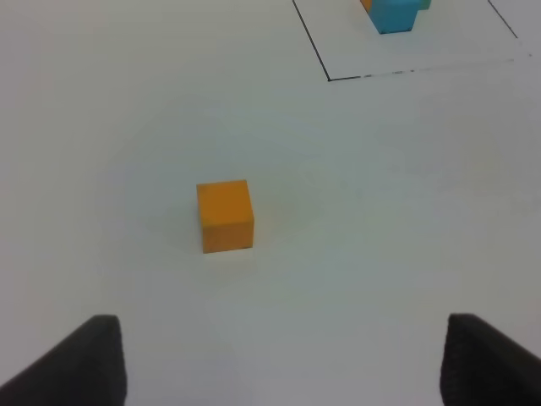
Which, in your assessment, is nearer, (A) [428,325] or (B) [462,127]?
(A) [428,325]

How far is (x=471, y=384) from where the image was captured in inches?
4.02

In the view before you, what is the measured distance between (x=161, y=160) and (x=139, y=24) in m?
0.204

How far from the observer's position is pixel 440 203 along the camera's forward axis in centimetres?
44.7

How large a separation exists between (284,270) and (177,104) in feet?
0.679

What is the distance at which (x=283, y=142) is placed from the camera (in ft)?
1.569

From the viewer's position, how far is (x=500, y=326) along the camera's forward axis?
0.378m

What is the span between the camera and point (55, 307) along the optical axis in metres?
0.364

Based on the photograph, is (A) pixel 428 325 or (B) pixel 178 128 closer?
(A) pixel 428 325

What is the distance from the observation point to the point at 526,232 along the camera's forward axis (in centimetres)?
43.5

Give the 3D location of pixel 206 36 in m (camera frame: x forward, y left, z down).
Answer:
(0.566, 0.075, -0.186)

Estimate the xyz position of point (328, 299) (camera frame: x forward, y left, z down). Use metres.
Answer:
(0.383, -0.040, 0.069)

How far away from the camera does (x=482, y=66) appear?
0.568m

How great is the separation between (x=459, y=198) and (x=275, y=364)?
0.730ft

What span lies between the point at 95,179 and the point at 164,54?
0.177 metres

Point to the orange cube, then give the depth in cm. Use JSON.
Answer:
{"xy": [226, 216], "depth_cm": 37.5}

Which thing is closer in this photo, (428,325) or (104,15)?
(428,325)

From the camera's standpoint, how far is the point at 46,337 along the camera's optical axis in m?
0.351
